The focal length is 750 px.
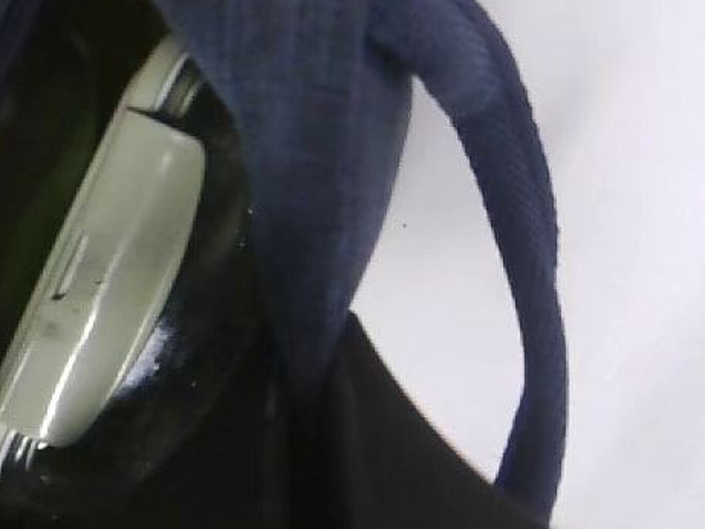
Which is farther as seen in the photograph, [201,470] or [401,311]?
[401,311]

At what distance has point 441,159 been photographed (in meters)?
0.33

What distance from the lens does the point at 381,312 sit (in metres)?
0.33

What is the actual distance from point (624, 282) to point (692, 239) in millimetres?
36

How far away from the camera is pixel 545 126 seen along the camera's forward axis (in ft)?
1.08

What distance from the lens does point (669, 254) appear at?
34.2cm

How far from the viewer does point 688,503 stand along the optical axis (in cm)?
35.3

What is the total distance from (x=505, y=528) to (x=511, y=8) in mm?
294

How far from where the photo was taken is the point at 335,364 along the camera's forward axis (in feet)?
0.33

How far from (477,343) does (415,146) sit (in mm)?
90

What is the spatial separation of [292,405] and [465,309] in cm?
24.4

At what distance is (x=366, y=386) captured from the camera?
0.308 feet

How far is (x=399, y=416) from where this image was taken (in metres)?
0.09

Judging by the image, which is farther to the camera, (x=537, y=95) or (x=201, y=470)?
(x=537, y=95)

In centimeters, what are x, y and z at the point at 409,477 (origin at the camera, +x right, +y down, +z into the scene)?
(0.5, 2.1, 7.6)

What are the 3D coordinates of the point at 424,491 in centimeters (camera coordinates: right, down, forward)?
(0.7, 2.1, 7.4)

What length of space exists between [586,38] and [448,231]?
0.10m

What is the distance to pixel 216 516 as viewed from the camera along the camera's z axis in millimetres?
68

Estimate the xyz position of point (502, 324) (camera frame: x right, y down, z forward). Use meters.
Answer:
(0.065, 0.026, 0.336)

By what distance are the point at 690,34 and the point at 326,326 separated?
0.29 meters
